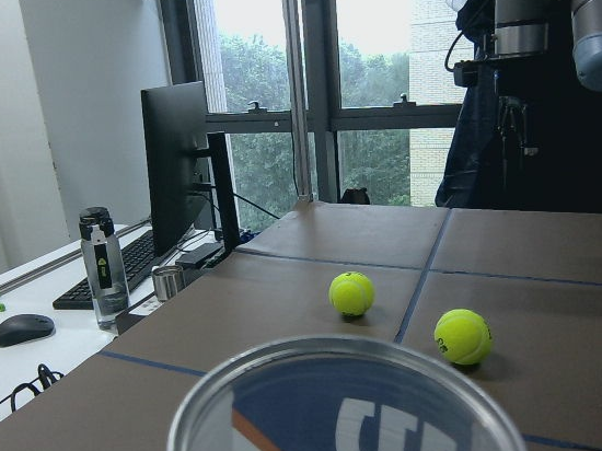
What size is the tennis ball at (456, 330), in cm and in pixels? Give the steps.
Real size ≈ 6.8 cm
Edge pixels: (442, 316), (484, 357)
Size in pixels = √((484 − 442)² + (357 − 316)²) = 59 px
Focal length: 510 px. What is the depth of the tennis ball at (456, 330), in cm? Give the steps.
Depth = focal length × real size / size in pixels = 510 × 6.8 / 59 = 58.8 cm
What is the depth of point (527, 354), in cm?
64.7
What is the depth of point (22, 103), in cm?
220.8
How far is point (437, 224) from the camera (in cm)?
116.7
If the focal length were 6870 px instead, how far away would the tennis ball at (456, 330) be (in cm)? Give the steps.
Depth = focal length × real size / size in pixels = 6870 × 6.8 / 59 = 791.8 cm
